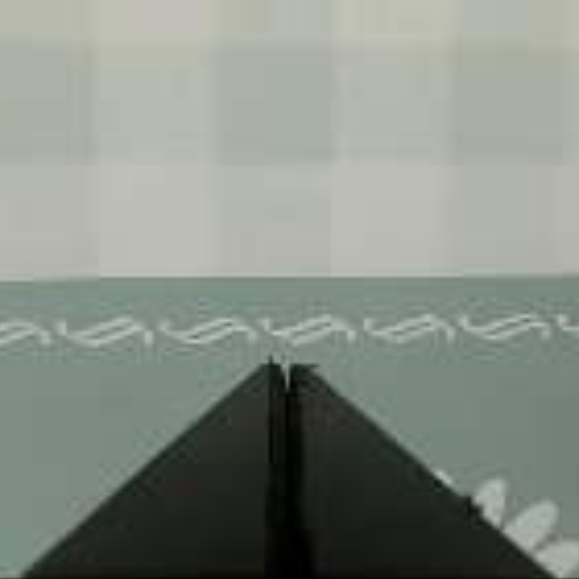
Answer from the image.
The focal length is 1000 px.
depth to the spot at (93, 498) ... 14 in
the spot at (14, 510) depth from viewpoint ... 14 in
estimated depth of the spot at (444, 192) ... 13 in
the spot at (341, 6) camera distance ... 13 in
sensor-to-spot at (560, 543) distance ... 15 in
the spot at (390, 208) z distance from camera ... 13 in
